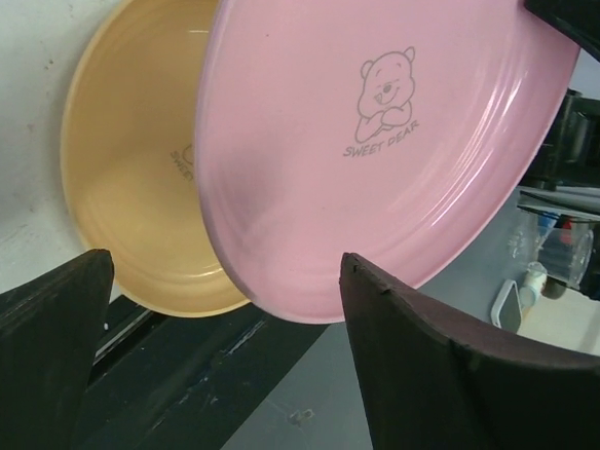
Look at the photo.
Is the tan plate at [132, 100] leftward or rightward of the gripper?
left
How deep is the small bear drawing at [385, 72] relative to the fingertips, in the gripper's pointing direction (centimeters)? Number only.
7.6
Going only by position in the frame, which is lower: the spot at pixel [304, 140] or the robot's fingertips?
the robot's fingertips
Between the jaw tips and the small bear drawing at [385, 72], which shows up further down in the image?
the jaw tips
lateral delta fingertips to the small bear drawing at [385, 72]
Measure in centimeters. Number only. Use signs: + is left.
-6.3
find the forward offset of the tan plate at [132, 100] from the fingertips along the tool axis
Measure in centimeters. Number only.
11.0
